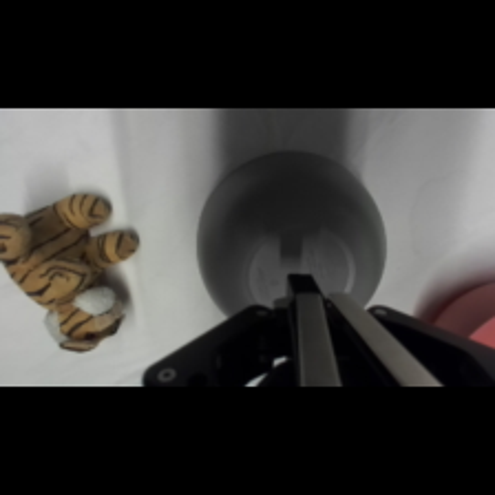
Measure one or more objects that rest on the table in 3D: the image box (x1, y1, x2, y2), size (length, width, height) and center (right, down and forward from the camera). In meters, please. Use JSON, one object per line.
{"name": "gray bowl", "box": [199, 152, 387, 316], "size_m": [0.154, 0.120, 0.064], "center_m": [0.034, -0.014, 0.225]}

